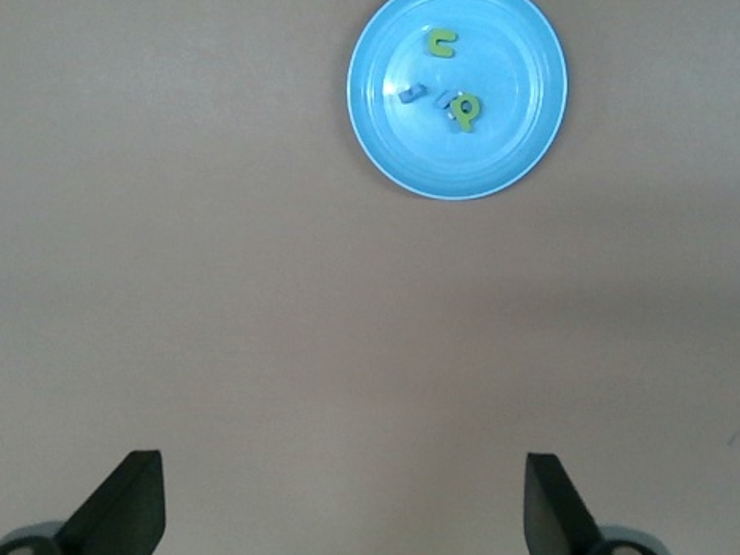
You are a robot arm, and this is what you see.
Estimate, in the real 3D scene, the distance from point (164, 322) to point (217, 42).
11.5 inches

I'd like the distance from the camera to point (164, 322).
25.8 inches

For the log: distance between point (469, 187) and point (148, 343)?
14.8 inches

